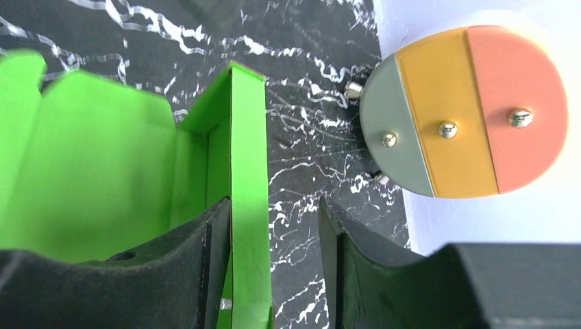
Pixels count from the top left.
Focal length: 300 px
**distance camera the point at (205, 192)
In centimeters, please. No need to be exact. Spell it out.**
twenty-three centimetres

**Is the point at (527, 122) out past 18 centimetres from the camera?**
yes

**Tell me the distance between the point at (266, 59) and the point at (544, 85). In centimeters, please. No need to be exact. Spell it out.**
twenty-nine centimetres

**Depth-wise, the point at (222, 176) or the point at (421, 155): which comes first?**
the point at (222, 176)

**What is the distance between the camera and the point at (144, 269)? In centimeters, please. No need to be exact. Spell it out.**
six centimetres

